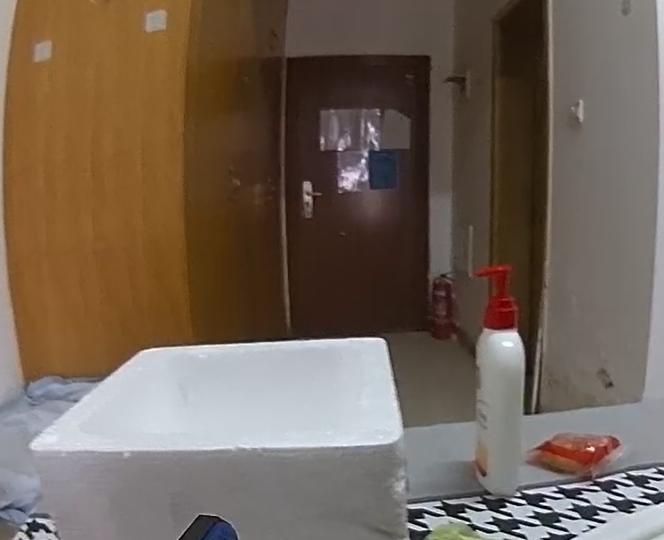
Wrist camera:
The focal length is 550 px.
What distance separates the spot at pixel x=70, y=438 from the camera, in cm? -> ~23 cm
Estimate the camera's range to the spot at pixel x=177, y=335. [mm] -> ~1481 mm
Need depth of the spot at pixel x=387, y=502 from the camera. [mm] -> ~219 mm
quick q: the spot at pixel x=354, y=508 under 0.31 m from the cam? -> Yes
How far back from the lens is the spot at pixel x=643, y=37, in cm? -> ~133 cm
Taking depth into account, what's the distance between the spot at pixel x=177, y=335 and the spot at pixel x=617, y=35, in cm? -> ~161 cm
